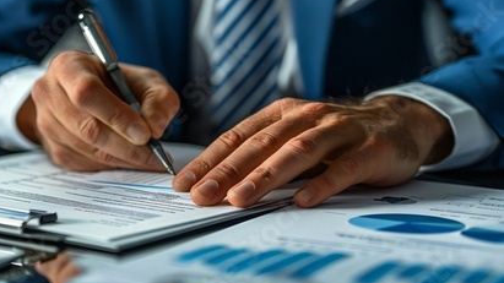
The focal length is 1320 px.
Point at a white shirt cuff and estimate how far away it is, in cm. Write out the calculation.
Position in the image: (459, 120)
Edges: (401, 85), (487, 154)
Size in the image = sqrt((487 - 401)^2 + (154 - 85)^2) = 110 px
True size: about 8.4 cm
Distance = focal length * true size / size in the image = 1320 * 8.4 / 110 = 100.8 cm
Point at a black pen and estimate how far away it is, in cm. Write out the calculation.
Position in the image: (115, 72)
Edges: (81, 11), (172, 174)
Size in the image = sqrt((172 - 81)^2 + (174 - 11)^2) = 187 px
True size: about 14.2 cm
Distance = focal length * true size / size in the image = 1320 * 14.2 / 187 = 100.2 cm
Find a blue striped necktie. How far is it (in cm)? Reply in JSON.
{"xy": [244, 30], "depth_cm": 128.0}
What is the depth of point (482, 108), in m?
1.024
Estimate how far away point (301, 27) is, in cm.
125.8
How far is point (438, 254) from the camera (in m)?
0.763
